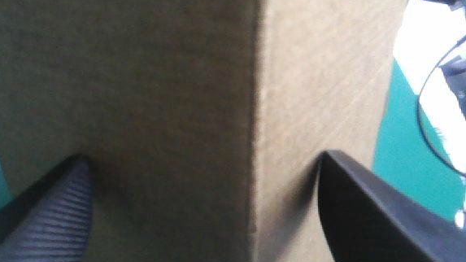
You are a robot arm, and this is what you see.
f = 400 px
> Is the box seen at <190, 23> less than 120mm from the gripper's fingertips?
yes
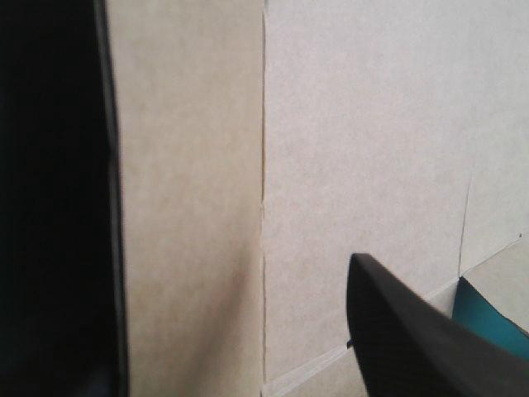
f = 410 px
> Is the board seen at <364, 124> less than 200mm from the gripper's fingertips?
yes
